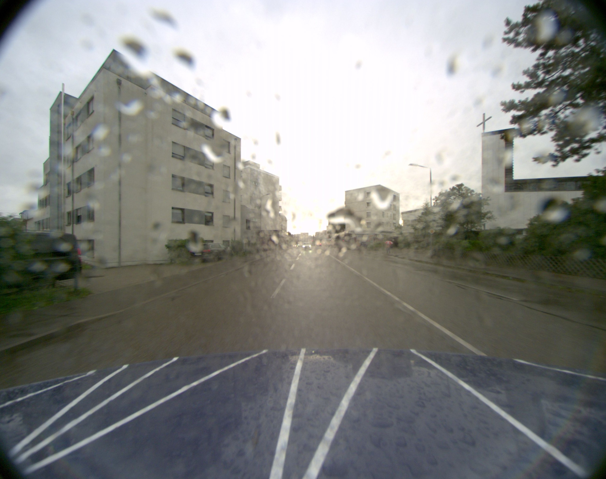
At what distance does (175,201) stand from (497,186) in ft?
137

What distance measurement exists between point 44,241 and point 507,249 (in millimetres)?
22849

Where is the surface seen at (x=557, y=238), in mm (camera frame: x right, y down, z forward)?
(11499, -147, 9644)

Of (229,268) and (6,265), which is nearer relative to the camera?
(6,265)

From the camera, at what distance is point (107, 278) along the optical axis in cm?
1093

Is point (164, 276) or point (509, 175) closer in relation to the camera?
point (164, 276)

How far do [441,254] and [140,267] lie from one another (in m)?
24.8

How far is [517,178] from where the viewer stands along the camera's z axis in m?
29.7

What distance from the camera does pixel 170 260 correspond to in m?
16.3

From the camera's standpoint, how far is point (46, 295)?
227 inches

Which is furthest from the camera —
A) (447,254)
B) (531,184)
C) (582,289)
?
(531,184)

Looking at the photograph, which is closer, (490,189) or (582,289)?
(582,289)

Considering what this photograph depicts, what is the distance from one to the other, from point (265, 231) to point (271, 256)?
1965 cm

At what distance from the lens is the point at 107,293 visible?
700cm

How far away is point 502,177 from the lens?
30818mm

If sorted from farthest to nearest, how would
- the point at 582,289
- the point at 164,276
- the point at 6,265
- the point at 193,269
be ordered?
1. the point at 193,269
2. the point at 164,276
3. the point at 582,289
4. the point at 6,265

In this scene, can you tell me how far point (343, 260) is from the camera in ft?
57.4

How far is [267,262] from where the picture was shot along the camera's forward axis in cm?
1750

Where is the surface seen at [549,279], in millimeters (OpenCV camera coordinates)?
(10353, 1563, 8969)

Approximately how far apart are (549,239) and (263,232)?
1486 inches

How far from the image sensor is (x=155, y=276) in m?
10.9

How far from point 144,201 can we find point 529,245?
2563 centimetres

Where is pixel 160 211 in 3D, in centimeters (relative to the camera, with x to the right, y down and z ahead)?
(-1181, -251, 1750)
